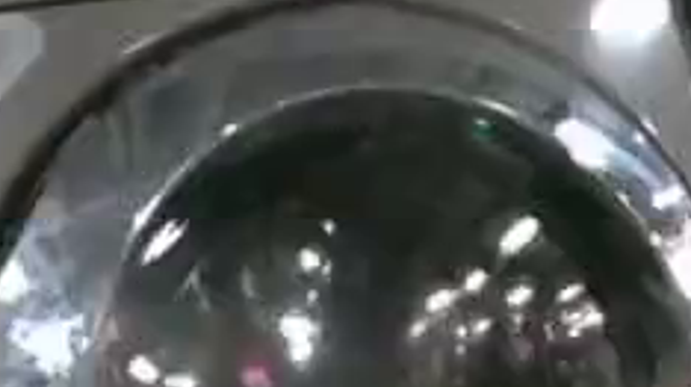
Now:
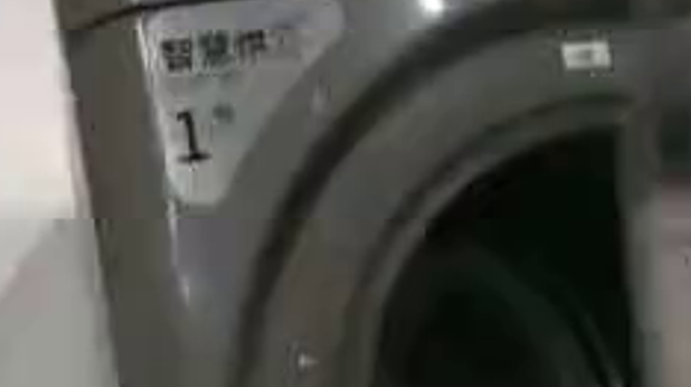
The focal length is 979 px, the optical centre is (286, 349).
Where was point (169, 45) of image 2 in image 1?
out of view
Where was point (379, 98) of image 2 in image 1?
[83, 119]
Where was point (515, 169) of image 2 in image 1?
[231, 184]
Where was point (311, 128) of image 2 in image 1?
[13, 151]
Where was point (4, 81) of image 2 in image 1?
out of view
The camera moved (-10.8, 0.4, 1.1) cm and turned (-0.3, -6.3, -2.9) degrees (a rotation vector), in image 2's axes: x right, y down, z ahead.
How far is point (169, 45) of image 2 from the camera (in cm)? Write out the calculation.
Match in image 1: out of view, so can't triangulate
Estimated depth ≈ 58.4 cm
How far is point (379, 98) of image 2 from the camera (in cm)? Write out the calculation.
Match in image 1: (83, 119)
Lens distortion: small
Without the rotation = (83, 119) rotated by (0.3, 6.3, 2.9) degrees = (205, 110)
Disparity in x = 205 − 379 = -174 px
Pixels from centre = 205 − 286 = -81 px
Depth = (focal length × move right − pixels from centre × move ahead) ÷ disparity = (979 × (-10.8) − (-81) × 1.1) ÷ (-174) = (-10573.2 − (-89.1)) ÷ (-174) = -10484.1 ÷ (-174) = 60.3 cm
